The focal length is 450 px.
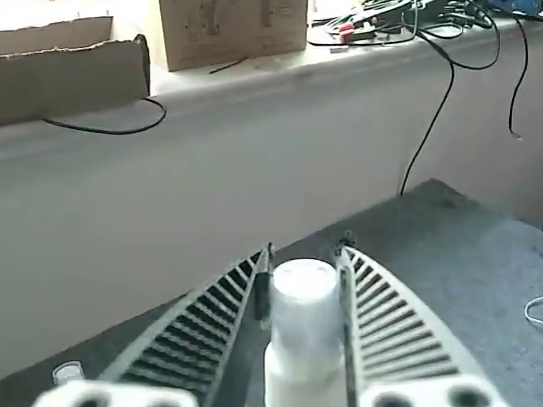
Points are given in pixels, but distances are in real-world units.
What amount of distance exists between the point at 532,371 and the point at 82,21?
55.6 cm

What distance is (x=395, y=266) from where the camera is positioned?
1.950 feet

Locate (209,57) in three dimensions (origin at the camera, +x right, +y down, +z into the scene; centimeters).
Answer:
(-6.8, -16.1, 49.7)

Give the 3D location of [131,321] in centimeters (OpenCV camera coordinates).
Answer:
(-16.1, 13.6, 53.5)

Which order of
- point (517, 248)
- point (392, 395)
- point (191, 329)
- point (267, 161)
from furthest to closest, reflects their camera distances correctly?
1. point (517, 248)
2. point (267, 161)
3. point (191, 329)
4. point (392, 395)

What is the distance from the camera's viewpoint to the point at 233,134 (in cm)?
51.2

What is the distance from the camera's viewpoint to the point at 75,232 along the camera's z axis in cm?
45.7

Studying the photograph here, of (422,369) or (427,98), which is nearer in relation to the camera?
(422,369)

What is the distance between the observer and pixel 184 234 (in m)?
0.53

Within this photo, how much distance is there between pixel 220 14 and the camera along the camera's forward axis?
48.2cm

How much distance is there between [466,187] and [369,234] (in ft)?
1.08

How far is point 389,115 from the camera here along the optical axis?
0.65 metres

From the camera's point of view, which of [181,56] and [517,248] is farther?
[517,248]

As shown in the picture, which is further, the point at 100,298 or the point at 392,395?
the point at 100,298

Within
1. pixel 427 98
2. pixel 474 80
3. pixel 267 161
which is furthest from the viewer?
pixel 474 80

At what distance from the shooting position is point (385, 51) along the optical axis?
570 millimetres

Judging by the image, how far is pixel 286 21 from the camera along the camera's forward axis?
1.725 feet

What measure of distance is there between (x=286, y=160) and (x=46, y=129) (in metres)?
0.28

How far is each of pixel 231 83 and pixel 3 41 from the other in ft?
0.69

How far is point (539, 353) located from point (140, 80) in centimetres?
47.1

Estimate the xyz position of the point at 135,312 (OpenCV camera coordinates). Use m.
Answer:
(-0.158, 0.127, 0.540)

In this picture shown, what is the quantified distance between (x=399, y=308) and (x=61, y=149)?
15.30 inches

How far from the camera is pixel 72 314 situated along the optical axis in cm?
49.4
